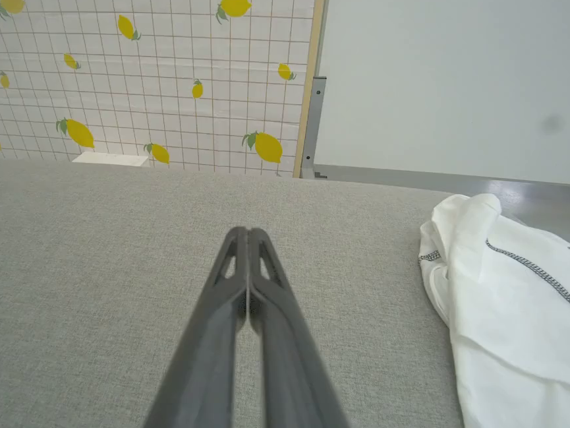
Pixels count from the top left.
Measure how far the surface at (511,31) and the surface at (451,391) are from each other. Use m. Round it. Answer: 1.04 meters.
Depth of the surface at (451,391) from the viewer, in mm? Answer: 235 millimeters.
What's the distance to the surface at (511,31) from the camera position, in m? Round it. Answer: 0.93 meters.
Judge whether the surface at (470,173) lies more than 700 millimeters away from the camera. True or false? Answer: True.
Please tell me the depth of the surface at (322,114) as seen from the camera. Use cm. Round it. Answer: 105 centimeters.
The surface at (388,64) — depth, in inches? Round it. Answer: 38 inches.
